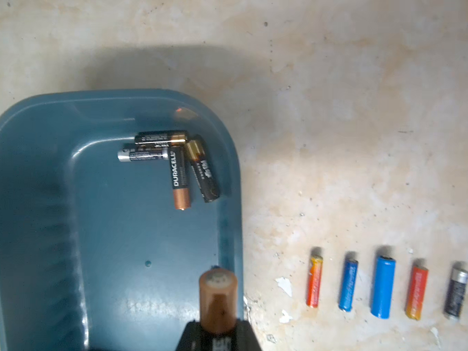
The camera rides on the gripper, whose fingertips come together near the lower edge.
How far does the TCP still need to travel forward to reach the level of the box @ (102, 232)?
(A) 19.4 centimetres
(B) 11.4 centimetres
(B) 11.4 centimetres
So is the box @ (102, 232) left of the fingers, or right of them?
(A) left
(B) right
(A) left
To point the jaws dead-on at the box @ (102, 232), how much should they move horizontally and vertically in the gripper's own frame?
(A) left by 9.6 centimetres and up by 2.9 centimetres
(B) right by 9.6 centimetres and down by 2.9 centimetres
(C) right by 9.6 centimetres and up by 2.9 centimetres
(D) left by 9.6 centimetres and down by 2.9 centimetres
(D) left by 9.6 centimetres and down by 2.9 centimetres
